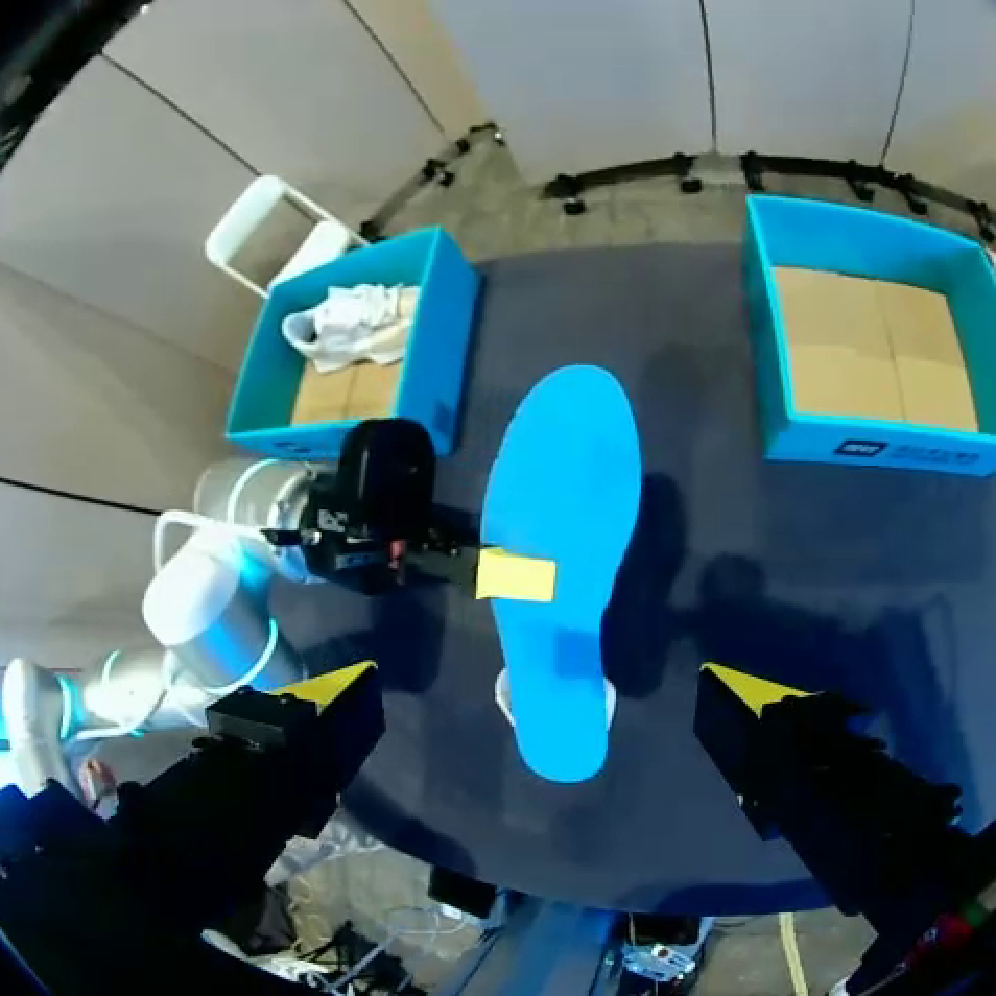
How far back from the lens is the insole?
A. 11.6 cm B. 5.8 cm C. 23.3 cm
C.
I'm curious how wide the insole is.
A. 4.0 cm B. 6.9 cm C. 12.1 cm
B.
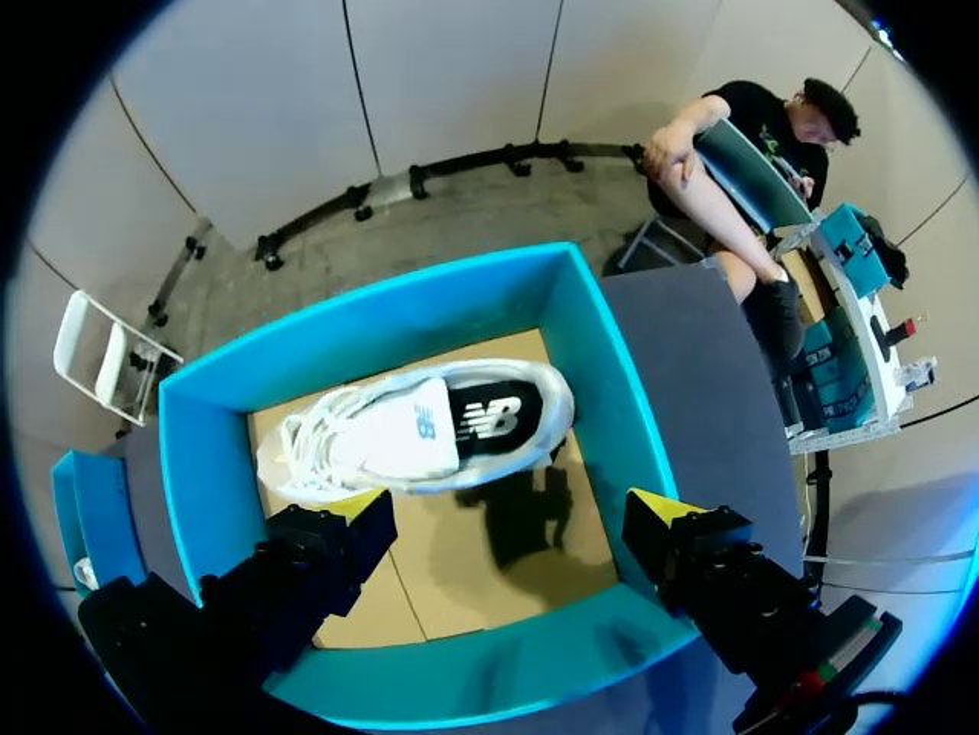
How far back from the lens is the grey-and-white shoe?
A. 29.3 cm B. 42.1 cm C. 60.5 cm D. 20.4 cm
D.
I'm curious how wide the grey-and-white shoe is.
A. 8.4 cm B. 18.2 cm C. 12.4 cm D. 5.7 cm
A.
